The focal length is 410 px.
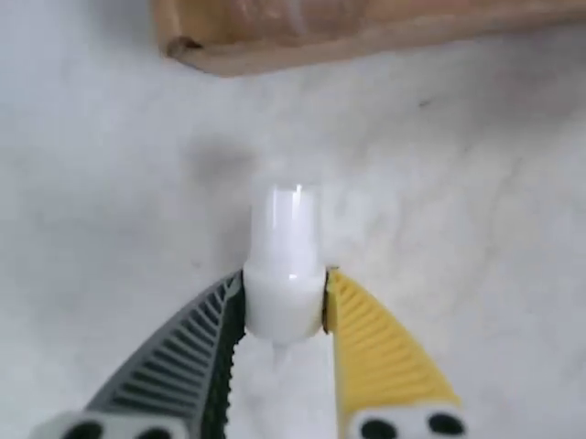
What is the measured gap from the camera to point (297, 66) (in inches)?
5.12

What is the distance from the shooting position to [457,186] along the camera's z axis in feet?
0.46

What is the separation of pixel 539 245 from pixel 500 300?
0.02m

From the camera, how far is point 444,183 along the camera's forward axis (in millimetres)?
141

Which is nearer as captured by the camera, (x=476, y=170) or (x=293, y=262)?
(x=293, y=262)

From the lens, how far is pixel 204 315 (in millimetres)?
109

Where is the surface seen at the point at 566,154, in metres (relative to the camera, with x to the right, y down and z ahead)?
(0.092, -0.023, 0.139)

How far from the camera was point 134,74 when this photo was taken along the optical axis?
136mm

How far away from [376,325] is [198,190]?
7.5cm

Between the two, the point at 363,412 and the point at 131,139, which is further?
the point at 131,139

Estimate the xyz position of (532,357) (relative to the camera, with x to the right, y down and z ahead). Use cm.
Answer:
(8.7, 4.9, 15.0)

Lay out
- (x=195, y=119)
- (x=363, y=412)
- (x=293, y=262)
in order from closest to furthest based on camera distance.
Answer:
(x=363, y=412) < (x=293, y=262) < (x=195, y=119)

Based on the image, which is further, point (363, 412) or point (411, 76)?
point (411, 76)

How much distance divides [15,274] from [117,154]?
0.06 m

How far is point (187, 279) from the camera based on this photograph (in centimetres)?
14.7

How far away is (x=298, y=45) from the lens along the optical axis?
88 mm

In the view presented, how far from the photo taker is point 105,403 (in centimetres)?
7.9

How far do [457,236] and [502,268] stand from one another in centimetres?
2.0

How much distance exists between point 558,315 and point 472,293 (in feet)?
0.11

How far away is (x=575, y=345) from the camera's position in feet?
0.49

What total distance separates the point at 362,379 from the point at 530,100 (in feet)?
0.35

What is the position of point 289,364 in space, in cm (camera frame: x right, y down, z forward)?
(-0.1, 5.2, 15.1)

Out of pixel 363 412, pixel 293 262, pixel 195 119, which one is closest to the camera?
pixel 363 412
